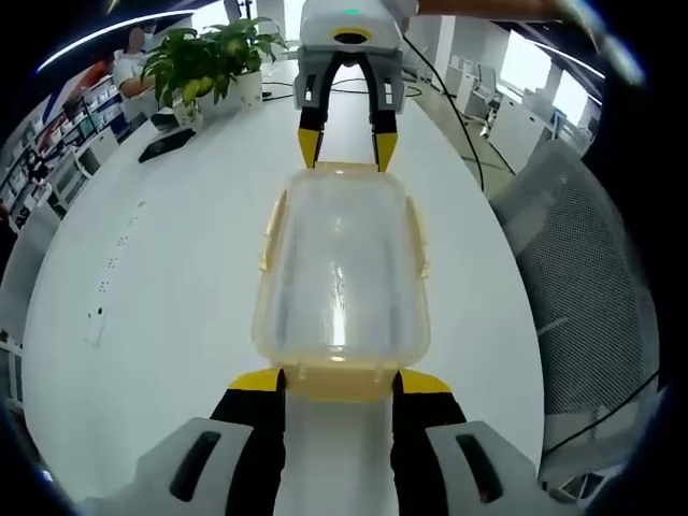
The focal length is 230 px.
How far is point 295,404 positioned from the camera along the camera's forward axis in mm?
160

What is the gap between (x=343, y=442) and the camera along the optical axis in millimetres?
145

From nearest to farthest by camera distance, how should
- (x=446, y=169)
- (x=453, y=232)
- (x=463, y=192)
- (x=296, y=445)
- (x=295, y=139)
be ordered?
(x=296, y=445), (x=453, y=232), (x=463, y=192), (x=446, y=169), (x=295, y=139)

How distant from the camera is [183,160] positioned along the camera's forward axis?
348mm

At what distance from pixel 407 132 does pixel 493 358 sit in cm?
43.6

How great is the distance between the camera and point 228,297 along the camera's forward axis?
208mm

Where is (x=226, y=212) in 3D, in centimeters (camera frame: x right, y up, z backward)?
(-15.1, 7.0, -26.7)

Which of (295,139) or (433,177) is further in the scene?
(295,139)

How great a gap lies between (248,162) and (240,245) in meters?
0.175

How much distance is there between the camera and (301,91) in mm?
155

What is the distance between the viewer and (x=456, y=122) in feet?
7.847

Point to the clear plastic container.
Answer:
[342,269]

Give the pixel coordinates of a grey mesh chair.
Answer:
[579, 269]

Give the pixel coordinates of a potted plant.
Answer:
(210, 65)

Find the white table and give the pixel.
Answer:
(140,280)

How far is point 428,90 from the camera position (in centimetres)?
321.2

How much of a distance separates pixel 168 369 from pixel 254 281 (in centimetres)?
13.6

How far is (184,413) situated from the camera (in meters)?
0.142

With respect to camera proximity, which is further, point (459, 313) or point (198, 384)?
point (459, 313)

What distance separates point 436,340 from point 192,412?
0.241 meters

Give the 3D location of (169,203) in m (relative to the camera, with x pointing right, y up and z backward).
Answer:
(-0.276, 0.100, -0.280)
